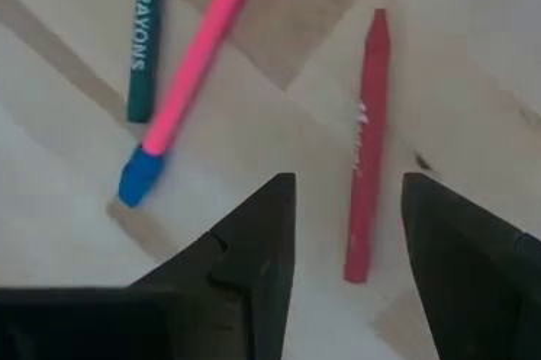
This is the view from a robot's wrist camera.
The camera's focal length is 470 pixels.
Which way, right or left, would the red wax crayon located at (364, 142) travel in the picture if someone kicked it straight away from the blue cap located at (139, 177)? Answer: right
Someone sees this photo reflected in a mirror. Which half, right or left, should they look at to find the blue cap located at (139, 177)? Answer: right
